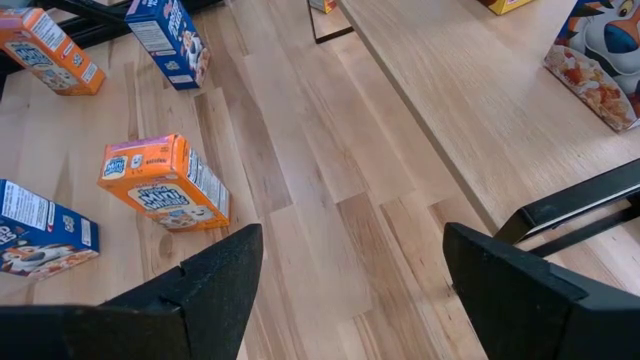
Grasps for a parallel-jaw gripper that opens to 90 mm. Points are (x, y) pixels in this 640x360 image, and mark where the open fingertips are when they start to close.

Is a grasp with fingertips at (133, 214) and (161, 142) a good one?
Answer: Yes

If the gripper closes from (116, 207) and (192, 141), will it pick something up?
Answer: Yes

